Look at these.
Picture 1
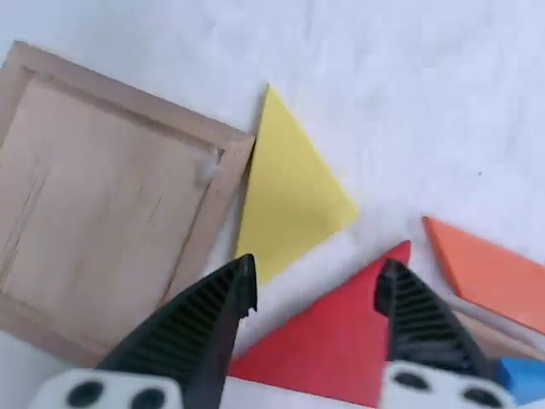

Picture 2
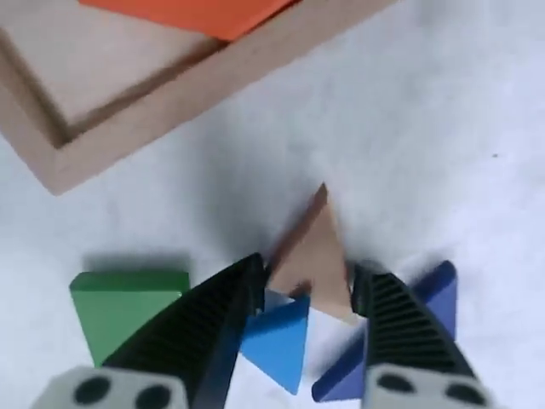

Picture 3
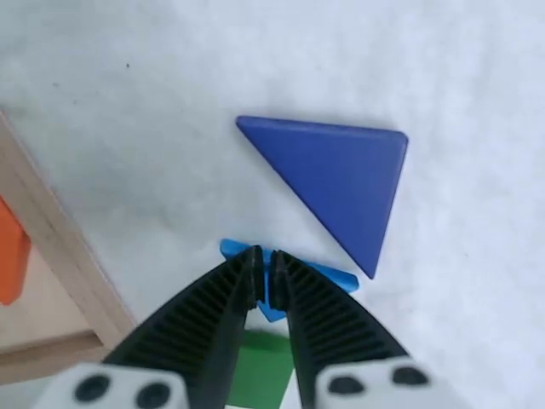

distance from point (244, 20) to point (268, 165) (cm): 3.8
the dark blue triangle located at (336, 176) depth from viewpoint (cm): 10.6
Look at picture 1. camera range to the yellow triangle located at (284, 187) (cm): 16.2
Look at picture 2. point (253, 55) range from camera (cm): 8.4
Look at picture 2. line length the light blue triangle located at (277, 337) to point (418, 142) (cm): 6.7
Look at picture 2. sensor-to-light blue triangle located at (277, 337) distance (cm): 11.2
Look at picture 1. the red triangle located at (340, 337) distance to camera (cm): 15.5
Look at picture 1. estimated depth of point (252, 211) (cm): 16.4
